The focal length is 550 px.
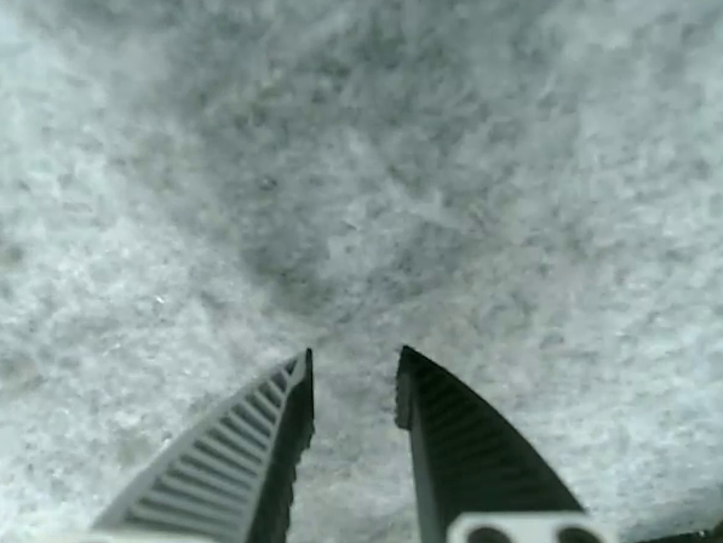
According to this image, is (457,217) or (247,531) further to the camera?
(457,217)

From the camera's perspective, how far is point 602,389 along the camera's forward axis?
0.15m

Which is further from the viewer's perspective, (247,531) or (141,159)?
(141,159)

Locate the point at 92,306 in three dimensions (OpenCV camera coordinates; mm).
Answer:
(-59, 8, 121)

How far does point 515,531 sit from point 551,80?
69 millimetres

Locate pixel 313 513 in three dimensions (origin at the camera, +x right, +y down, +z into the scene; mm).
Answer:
(-17, 86, 195)

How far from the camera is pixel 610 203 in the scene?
0.11 m

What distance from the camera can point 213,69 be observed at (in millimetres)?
86

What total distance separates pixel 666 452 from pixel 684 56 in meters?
0.14

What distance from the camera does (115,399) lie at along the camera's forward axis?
144mm

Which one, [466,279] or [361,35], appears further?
[466,279]

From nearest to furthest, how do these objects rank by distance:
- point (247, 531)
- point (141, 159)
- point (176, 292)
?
1. point (247, 531)
2. point (141, 159)
3. point (176, 292)

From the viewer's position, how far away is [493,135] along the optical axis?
0.10 meters

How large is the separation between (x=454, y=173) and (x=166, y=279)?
6.4 cm

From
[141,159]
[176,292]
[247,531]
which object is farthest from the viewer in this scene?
[176,292]

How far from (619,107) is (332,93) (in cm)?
4.9

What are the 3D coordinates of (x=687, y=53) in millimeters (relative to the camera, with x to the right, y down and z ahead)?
(52, -35, 88)

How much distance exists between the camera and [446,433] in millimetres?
98

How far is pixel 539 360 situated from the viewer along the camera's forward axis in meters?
0.14

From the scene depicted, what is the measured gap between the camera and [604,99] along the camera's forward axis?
0.304 ft

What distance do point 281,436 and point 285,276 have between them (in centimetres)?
3.4

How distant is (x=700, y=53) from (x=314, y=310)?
8.7 centimetres

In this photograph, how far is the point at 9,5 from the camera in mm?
79
